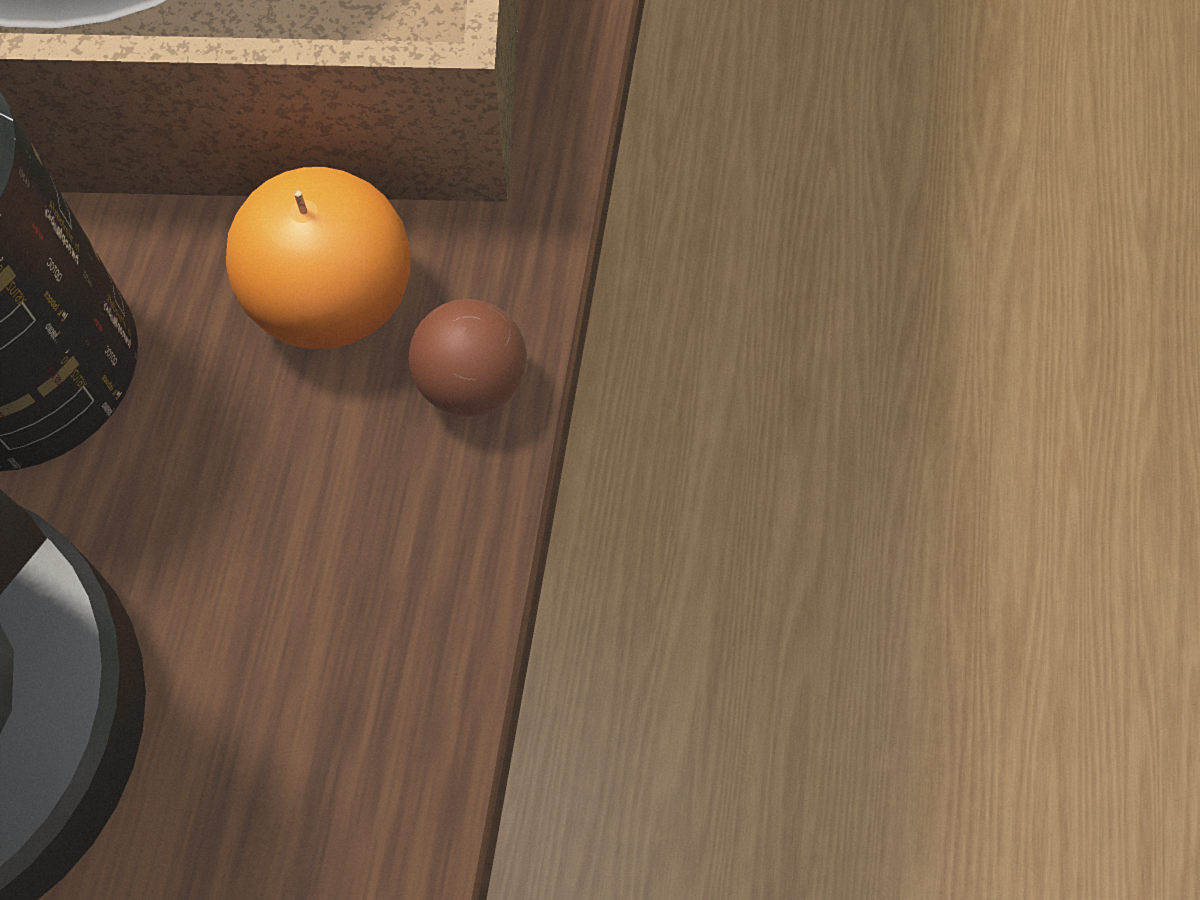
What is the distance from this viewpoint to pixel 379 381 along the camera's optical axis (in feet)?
1.616

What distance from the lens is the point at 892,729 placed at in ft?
3.451

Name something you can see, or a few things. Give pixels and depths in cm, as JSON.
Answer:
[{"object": "ball", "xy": [468, 358], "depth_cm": 45.4}]

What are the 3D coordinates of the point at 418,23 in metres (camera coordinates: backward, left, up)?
(-0.555, 0.072, 0.169)

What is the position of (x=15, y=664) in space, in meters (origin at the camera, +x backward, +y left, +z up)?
(-0.414, 0.173, -0.063)

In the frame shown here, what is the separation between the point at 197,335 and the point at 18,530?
17.6cm

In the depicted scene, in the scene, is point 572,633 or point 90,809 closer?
point 90,809

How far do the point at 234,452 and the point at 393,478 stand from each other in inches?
2.20

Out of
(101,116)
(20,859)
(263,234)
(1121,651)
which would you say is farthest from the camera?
(1121,651)

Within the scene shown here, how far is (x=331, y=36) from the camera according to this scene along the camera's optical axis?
21.75 inches

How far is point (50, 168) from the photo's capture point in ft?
1.678

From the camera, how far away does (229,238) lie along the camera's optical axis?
46.7 cm

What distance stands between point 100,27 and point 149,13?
20 mm

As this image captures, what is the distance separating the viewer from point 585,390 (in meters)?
1.169

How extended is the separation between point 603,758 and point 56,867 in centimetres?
66.1

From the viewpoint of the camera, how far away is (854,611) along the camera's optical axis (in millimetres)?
1090

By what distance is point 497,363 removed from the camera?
1.501 ft

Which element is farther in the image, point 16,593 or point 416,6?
point 416,6
